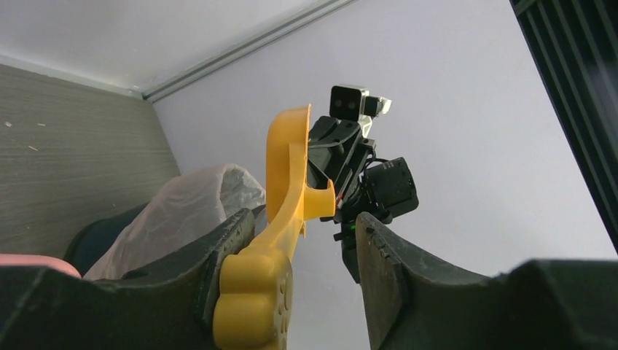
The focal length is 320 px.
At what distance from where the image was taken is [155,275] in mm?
70

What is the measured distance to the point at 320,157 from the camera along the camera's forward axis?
0.32m

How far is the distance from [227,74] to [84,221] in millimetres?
501

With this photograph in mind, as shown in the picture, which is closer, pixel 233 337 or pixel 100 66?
pixel 233 337

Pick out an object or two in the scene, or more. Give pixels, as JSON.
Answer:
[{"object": "handle", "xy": [288, 189]}]

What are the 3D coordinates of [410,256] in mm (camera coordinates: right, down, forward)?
(28, 22, 87)

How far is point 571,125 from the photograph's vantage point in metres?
2.34

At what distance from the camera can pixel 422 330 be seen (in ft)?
0.20

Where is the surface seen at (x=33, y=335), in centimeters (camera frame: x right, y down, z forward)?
(-2.9, 1.7, 3.3)

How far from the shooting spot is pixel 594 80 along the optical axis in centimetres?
202.5

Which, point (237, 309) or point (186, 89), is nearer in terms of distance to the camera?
point (237, 309)

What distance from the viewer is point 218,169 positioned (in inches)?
18.52

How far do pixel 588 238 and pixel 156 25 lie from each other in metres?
1.08

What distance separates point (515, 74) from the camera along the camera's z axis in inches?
29.19

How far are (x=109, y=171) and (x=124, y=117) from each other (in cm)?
16.6

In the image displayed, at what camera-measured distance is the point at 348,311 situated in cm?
86.1

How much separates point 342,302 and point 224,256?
84.2 cm
